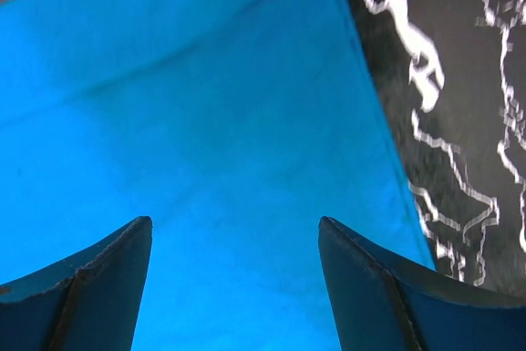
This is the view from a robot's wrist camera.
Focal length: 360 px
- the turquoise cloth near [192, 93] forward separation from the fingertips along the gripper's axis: 5.9 cm
